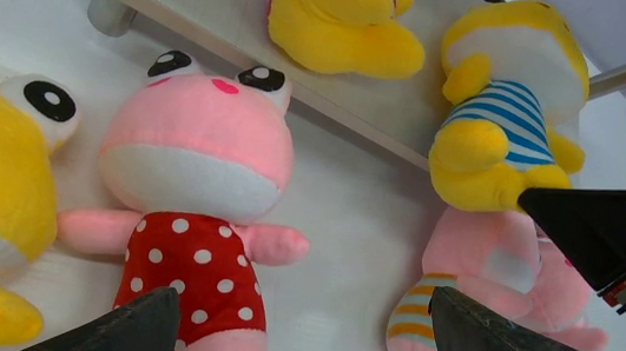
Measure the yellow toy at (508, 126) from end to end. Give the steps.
Physical span ≈ 14.9 cm
Opposite edges: (503, 208), (516, 2)
Span in the image = √((516 − 503)² + (208 − 2)²) = 206 px
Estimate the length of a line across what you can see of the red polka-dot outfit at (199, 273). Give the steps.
Physical span ≈ 7.3 cm
Opposite edges: (116, 296), (248, 261)
Span in the image = √((248 − 116)² + (296 − 261)²) = 137 px
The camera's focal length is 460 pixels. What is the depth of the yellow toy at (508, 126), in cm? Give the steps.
Depth = focal length × physical span / span in the image = 460 × 14.9 / 206 = 33.3 cm
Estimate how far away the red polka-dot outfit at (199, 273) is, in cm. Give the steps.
Depth = focal length × physical span / span in the image = 460 × 7.3 / 137 = 24.5 cm
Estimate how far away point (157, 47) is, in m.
0.308
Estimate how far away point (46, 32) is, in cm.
26.9
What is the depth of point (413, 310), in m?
0.362
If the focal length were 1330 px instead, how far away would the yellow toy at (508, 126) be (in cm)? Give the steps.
Depth = focal length × physical span / span in the image = 1330 × 14.9 / 206 = 96.2 cm
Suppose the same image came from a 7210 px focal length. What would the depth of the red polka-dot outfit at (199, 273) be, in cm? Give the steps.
Depth = focal length × physical span / span in the image = 7210 × 7.3 / 137 = 384.2 cm
